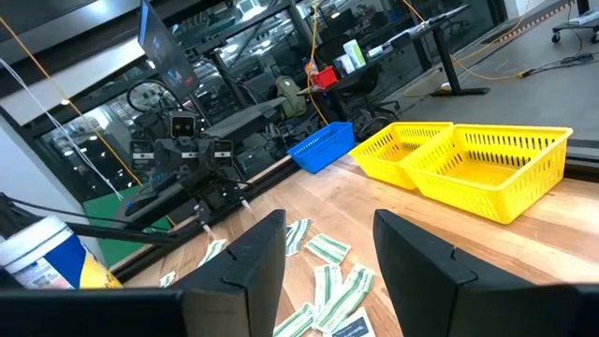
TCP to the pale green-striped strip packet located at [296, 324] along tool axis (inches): 6
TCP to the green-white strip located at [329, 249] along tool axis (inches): 10
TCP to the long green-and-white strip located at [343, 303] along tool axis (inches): 6
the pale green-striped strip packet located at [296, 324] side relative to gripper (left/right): left
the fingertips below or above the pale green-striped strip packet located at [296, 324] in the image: above
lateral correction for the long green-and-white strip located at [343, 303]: right
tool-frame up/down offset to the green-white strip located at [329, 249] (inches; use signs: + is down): 8
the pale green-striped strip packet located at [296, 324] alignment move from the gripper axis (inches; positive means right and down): [-1, 9]
